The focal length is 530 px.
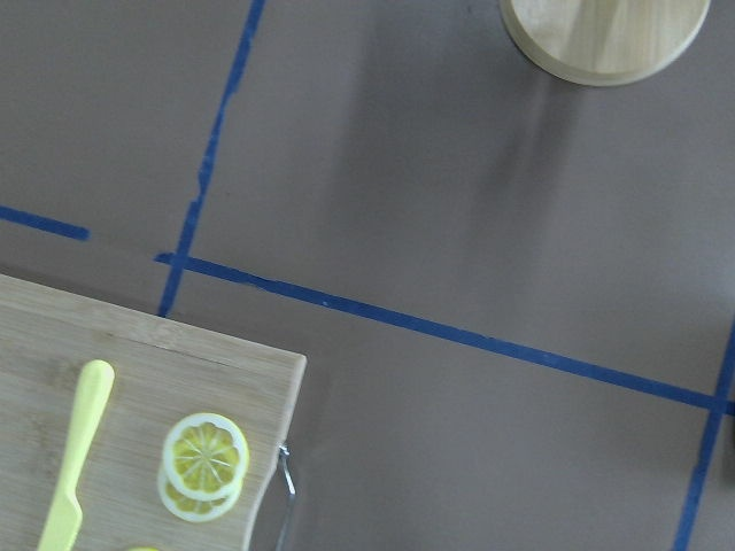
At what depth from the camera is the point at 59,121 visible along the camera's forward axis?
0.402 metres

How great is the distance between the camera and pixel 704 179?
1.250 ft

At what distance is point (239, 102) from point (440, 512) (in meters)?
0.333

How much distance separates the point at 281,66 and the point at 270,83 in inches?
0.61

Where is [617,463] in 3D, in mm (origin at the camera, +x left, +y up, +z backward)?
(-176, -134, -375)

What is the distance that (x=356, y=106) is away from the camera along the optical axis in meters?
0.393

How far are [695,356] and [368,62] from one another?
0.318m

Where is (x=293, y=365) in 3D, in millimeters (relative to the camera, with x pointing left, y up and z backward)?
(53, -64, -372)

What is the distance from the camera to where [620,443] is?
375 millimetres

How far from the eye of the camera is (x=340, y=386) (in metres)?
0.385

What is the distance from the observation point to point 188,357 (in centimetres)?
37.4

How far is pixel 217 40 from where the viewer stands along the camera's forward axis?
1.312 feet

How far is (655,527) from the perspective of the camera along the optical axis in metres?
0.372

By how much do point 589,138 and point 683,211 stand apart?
0.085 metres

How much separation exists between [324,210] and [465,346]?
0.143 meters

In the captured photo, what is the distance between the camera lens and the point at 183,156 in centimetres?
39.7

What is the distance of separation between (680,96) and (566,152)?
0.092m

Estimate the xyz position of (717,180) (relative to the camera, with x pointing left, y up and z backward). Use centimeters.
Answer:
(-25.0, 6.7, -38.1)
